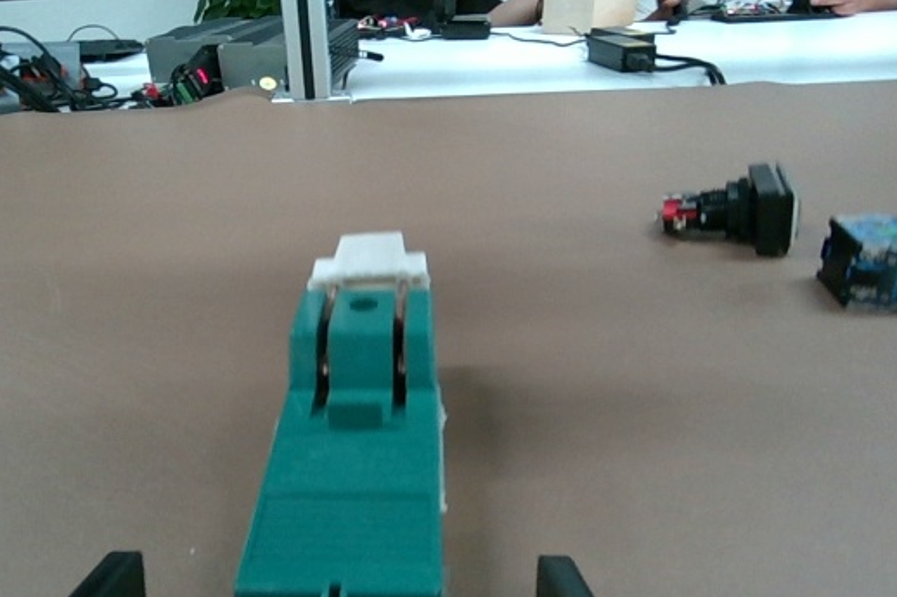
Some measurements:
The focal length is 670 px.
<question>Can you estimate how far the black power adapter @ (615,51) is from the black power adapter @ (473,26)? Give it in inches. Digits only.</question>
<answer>14.8</answer>
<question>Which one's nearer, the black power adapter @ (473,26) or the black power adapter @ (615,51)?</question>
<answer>black power adapter @ (615,51)</answer>
